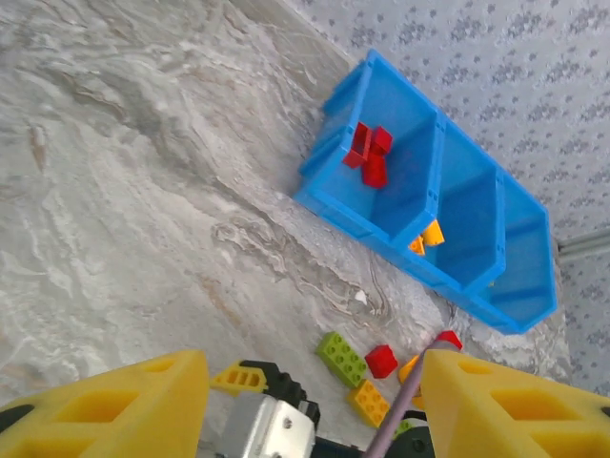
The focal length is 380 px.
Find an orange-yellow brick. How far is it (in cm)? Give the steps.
Position in the image: (369, 405)
Edge pixels: (358, 413), (380, 395)
Span in pixels = sqrt((380 - 358)^2 + (413 - 395)^2) = 28 px
Real span: about 3.5 cm
Depth = focal length * real span / span in pixels = 380 * 3.5 / 28 = 47.5 cm
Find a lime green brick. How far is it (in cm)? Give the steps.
Position in the image: (335, 352)
Edge pixels: (322, 339), (362, 379)
Span in pixels = sqrt((362 - 322)^2 + (379 - 339)^2) = 57 px
Real span: about 6.9 cm
Depth = focal length * real span / span in pixels = 380 * 6.9 / 57 = 46.0 cm
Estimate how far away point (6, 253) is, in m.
0.313
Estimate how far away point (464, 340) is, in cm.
61.6
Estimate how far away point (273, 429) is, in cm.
21.7
